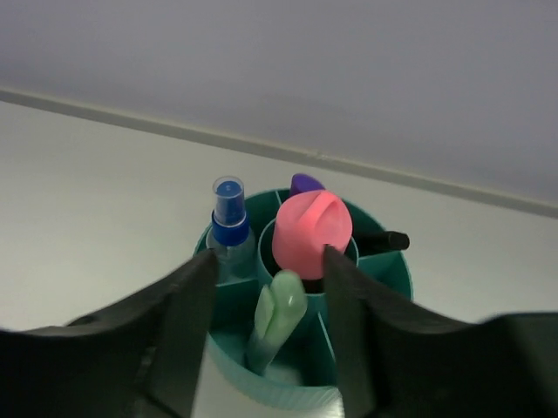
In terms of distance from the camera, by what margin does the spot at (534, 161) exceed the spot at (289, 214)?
My estimate is 21.0 centimeters.

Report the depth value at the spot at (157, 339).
Around 8.3 centimeters.

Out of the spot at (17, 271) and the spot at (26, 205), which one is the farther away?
Farther: the spot at (26, 205)

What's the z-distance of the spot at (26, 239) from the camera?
Somewhere near 33.5 centimeters.

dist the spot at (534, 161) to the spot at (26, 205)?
56.9 centimeters

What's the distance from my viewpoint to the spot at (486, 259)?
Approximately 36.5 centimeters.

